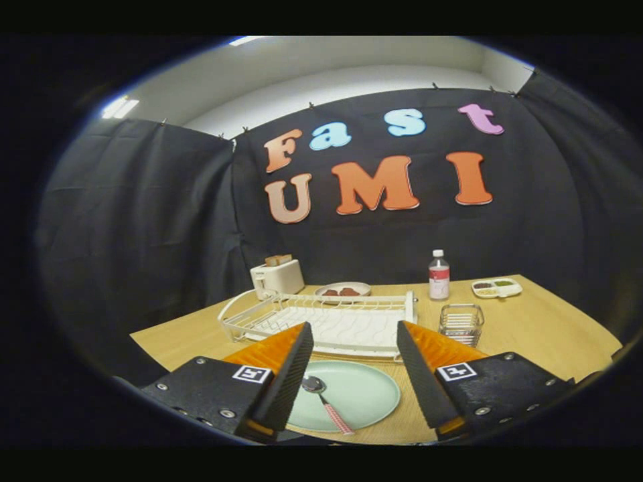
[request] Relative to the camera, is the white toaster at pixel column 276, row 275 farther off than the light green plate at pixel column 362, row 394?
[reply] yep
[request] How far does point column 483, row 239 lie from the point of view of this shot?
[reply] about 69.5 centimetres
[request] distance from the light green plate at pixel column 362, row 394 to the white toaster at pixel column 276, row 275?
[reply] about 52.4 centimetres
[request] Is the distance from the camera to point column 459, row 155 smaller than the distance from the camera to point column 213, row 128?
[reply] yep
[request] Depth-wise, point column 482, row 148 or point column 396, row 363: which comes first?
[reply] point column 396, row 363
[request] What is the depth value of point column 270, row 124?
[reply] about 122.0 centimetres
[request] How far does the camera sit from point column 238, row 202?
[reply] about 133.7 centimetres
